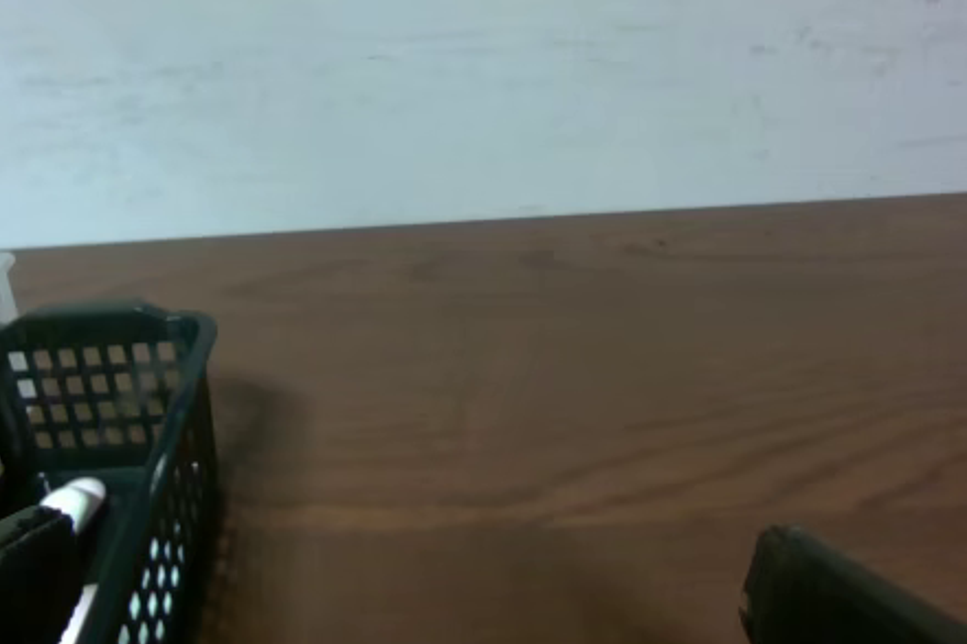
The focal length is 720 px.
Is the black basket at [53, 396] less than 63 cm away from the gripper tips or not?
yes
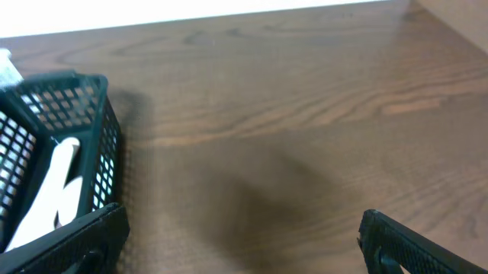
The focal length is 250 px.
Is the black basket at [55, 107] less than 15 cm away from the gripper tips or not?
no
